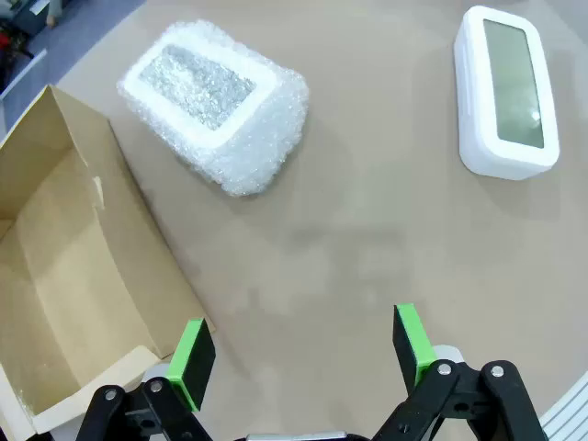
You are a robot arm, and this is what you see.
[request] Between the surface at (176, 379) and the surface at (439, 140), what's the distance?
[reply] Approximately 9.5in.
[request] What is the depth value of the surface at (129, 357)?
[reply] 6.7in.
[request] Could you estimate how far the surface at (439, 140) is from the camera?
[reply] 9.5in from the camera.
[request] Depth estimate for the surface at (304, 399), please.
[reply] Approximately 9.4in.
[request] For the log: distance between the surface at (304, 399) and the surface at (28, 82)?
[reply] Straight line: 103.5in.
[request] Give me the range from the camera to the surface at (553, 212).
[reply] Estimated at 8.7in.
[request] What's the distance to the surface at (508, 392) from the camera position?
[reply] 2.9in.
[request] Which of these two is further from the camera: the surface at (176, 379), the surface at (28, 82)?
[reply] The more distant is the surface at (28, 82).
